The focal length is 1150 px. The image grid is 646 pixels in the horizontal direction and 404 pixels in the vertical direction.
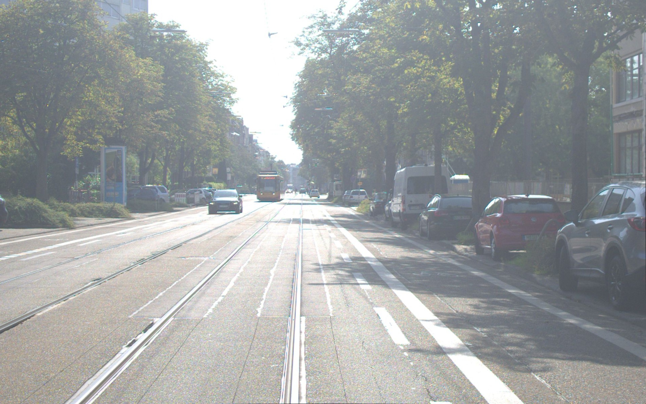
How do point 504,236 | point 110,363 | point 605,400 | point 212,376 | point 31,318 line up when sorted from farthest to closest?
point 504,236
point 31,318
point 110,363
point 212,376
point 605,400

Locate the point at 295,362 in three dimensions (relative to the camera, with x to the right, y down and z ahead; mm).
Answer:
(-218, 1415, 9966)

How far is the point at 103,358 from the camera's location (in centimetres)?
1001

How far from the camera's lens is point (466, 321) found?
13141 millimetres

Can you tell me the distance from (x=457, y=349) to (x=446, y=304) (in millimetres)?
4203

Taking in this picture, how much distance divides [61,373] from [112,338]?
1.98 m

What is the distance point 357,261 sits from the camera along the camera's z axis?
897 inches

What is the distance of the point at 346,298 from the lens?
1536cm

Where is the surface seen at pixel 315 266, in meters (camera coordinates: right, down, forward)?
(-0.11, 1.24, 21.22)

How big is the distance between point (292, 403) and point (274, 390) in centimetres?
46

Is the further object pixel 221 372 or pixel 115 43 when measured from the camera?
pixel 115 43

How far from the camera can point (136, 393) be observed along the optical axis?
8.34 meters

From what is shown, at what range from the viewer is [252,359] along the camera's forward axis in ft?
32.6

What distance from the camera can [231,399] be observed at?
8.15 metres

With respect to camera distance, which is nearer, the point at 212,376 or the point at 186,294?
the point at 212,376

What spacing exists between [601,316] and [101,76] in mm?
42027

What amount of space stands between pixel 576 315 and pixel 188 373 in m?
6.58

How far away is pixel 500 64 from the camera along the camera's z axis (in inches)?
1144

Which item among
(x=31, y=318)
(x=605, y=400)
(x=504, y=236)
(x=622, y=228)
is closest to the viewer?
(x=605, y=400)

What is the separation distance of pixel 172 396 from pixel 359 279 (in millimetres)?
10199

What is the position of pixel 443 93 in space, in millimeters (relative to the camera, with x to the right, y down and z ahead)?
(4475, -3757, 41875)

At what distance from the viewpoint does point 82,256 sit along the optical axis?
23.6 meters

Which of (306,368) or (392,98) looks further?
(392,98)
